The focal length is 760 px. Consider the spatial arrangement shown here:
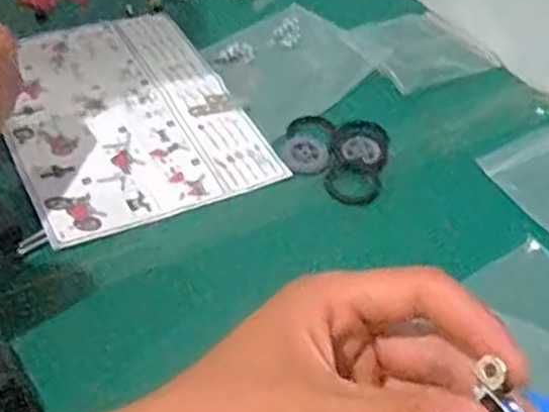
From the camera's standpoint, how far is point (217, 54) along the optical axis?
618 mm

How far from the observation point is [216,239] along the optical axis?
0.488 m

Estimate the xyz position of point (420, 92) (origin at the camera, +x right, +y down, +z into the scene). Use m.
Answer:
(0.115, -0.090, 0.600)

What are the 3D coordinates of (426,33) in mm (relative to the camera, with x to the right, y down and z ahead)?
(129, -147, 647)

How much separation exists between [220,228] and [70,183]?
0.103 m

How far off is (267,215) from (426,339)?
0.759ft

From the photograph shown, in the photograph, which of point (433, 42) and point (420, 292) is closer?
point (420, 292)

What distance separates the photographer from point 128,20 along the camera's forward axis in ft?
2.083

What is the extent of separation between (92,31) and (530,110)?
0.359 m

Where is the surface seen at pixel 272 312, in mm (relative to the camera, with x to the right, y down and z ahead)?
(-1, 39, 275)

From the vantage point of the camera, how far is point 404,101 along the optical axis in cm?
58.8

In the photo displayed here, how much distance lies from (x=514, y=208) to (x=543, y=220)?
0.071 ft

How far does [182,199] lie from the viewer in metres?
0.504

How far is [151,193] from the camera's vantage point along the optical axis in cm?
50.3

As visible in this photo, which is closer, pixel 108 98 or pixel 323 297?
pixel 323 297

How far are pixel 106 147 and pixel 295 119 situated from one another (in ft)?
0.467

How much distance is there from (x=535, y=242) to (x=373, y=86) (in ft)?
0.607

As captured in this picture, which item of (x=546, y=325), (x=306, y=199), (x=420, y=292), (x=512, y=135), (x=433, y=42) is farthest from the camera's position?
(x=433, y=42)

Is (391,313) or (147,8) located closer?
(391,313)

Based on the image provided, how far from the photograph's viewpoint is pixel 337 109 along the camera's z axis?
59.1cm

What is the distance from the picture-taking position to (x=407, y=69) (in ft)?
2.011

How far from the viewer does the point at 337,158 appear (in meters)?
0.541

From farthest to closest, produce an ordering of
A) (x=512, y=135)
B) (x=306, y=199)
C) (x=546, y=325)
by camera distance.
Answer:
(x=512, y=135) → (x=306, y=199) → (x=546, y=325)
